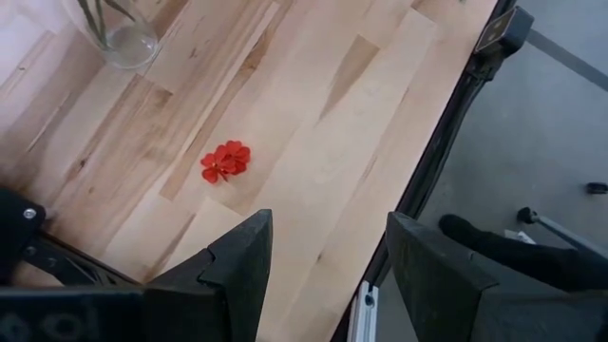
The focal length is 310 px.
The point at [224, 321] sits 0.063 meters from the camera.
The point at [306, 234] sits 0.328 meters from the camera.
The point at [437, 60] sits 0.371 meters from the camera.
The point at [444, 119] sits 0.364 meters from the camera.
The point at [593, 79] sits 1.401 meters from the camera.
The point at [351, 139] sits 0.346 meters from the camera.
The z-distance from the camera to the point at [465, 50] is 0.377 meters.
